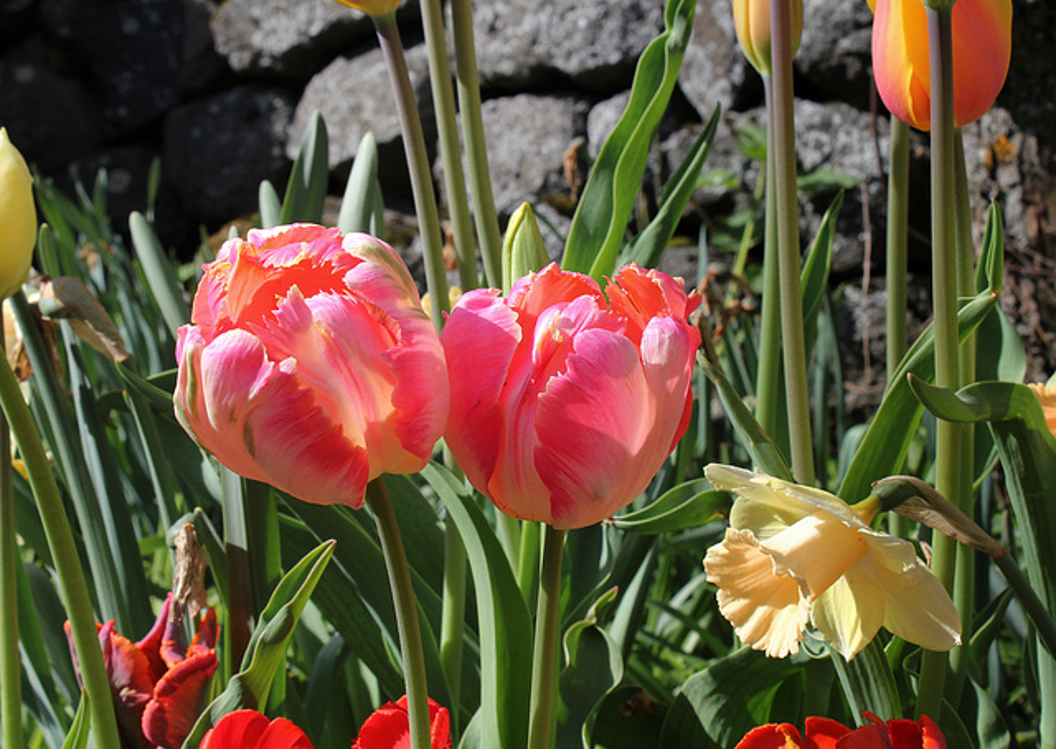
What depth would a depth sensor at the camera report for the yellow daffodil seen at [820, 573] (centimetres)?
Approx. 44.2 centimeters.
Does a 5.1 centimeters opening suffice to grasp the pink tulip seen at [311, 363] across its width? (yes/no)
No.
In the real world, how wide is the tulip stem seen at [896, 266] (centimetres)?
Approx. 0.9 centimeters.
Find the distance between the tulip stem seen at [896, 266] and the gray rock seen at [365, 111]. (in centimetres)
Approx. 183.6 centimeters.
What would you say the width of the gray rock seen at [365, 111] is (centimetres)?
Approx. 22.6 centimeters.
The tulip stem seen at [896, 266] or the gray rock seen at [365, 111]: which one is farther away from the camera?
The gray rock.
